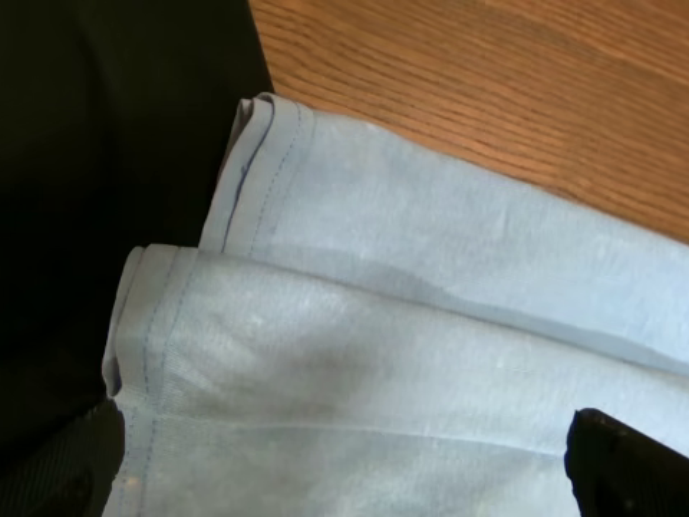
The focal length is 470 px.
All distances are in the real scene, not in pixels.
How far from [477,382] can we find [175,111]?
0.160 meters

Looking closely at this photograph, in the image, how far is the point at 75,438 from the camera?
8.0 centimetres

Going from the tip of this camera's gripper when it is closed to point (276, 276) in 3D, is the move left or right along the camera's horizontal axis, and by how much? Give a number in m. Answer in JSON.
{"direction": "left", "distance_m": 0.025}

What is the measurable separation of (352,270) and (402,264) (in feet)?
0.072

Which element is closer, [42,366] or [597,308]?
[42,366]

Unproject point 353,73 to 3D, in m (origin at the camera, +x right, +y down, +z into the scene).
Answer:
(0.004, -0.077, 0.194)

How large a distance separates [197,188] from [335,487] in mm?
128

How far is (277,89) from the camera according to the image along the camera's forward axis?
189 millimetres

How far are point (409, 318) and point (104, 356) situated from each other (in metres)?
0.112

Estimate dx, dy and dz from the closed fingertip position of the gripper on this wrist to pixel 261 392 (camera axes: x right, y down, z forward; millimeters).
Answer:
(-30, 15, 76)

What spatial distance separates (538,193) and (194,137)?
0.473 feet

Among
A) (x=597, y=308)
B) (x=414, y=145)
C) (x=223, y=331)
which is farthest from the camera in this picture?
(x=597, y=308)

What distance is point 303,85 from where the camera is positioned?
0.626 feet

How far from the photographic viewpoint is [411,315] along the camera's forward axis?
188 millimetres

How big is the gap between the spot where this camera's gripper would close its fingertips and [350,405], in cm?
8.9

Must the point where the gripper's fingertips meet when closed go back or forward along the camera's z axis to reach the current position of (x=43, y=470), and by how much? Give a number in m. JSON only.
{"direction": "back", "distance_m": 0.023}

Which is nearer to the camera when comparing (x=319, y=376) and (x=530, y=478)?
(x=319, y=376)

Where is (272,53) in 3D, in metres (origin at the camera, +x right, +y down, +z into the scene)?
(-0.029, -0.083, 0.189)

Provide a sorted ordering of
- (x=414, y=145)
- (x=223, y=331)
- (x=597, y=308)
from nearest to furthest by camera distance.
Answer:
(x=223, y=331) → (x=414, y=145) → (x=597, y=308)

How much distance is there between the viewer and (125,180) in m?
0.172

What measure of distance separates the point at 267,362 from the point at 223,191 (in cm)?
6.5

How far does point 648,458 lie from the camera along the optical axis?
0.071 m

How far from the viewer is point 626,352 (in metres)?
0.216

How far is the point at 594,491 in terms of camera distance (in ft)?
0.277

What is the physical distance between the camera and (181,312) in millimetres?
157

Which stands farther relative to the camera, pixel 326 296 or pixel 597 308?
pixel 597 308

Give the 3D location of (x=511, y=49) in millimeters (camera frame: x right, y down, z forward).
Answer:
(74, -93, 206)
